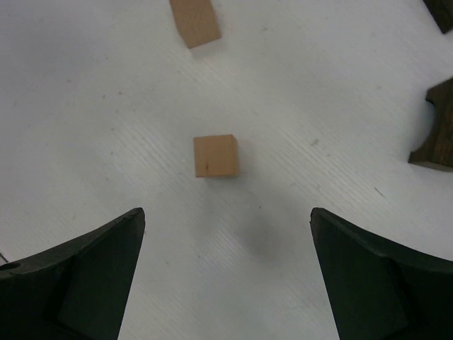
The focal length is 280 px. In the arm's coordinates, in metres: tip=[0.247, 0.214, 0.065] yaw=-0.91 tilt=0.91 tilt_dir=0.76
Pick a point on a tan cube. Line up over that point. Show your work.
Tan cube: pixel (216, 151)
Spot straight below the gripper: (242, 198)
Gap right in the picture ≈ -0.017 m
Gap up in the picture ≈ 0.036 m
Picture right, in the arm's axes = (cos(yaw), sin(yaw)) = (cos(-0.91), sin(-0.91)) = (0.614, -0.790)
Picture up, in the arm's axes = (-sin(yaw), cos(yaw)) = (0.790, 0.614)
Move = gap right * picture right + gap up * picture up = -0.017 * (0.614, -0.790) + 0.036 * (0.790, 0.614) = (0.018, 0.036) m
Goal = tip + move = (0.247, 0.214) + (0.018, 0.036) = (0.265, 0.250) m
Distance to move = sqrt(0.018^2 + 0.036^2) = 0.040 m
Lined up before moving (within 0.02 m)? 0.040 >= 0.02, so no
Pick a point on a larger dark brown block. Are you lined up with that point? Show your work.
Larger dark brown block: pixel (434, 155)
Spot straight below the gripper: (242, 198)
Gap right in the picture ≈ 0.131 m
Gap up in the picture ≈ 0.032 m
Picture right, in the arm's axes = (cos(yaw), sin(yaw)) = (cos(-0.91), sin(-0.91)) = (0.614, -0.790)
Picture up, in the arm's axes = (-sin(yaw), cos(yaw)) = (0.790, 0.614)
Move = gap right * picture right + gap up * picture up = 0.131 * (0.614, -0.790) + 0.032 * (0.790, 0.614) = (0.106, -0.084) m
Goal = tip + move = (0.247, 0.214) + (0.106, -0.084) = (0.353, 0.130) m
Distance to move = sqrt(0.106^2 + (-0.084)^2) = 0.135 m
Lined up (within 0.02 m)? 0.135 >= 0.02, so no
